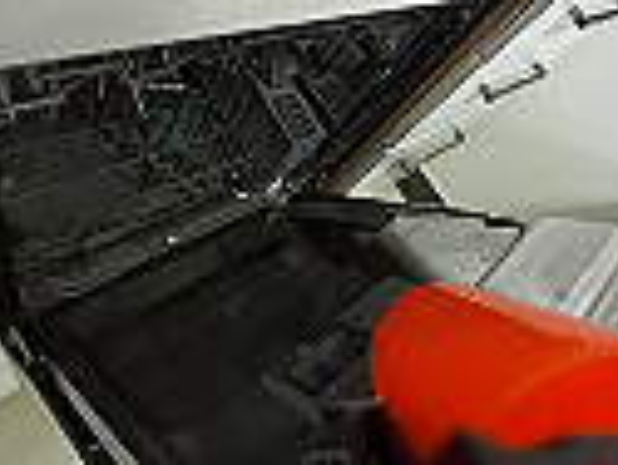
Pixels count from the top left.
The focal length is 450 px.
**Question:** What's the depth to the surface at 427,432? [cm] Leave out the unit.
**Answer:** 10.2

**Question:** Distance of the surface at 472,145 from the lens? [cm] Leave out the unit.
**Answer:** 117.8

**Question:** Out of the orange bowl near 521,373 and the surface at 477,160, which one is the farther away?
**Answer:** surface at 477,160

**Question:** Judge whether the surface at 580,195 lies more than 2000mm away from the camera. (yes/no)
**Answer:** no

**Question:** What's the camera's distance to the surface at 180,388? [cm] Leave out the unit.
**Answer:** 46.6

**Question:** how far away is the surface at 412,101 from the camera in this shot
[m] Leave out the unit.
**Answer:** 0.701

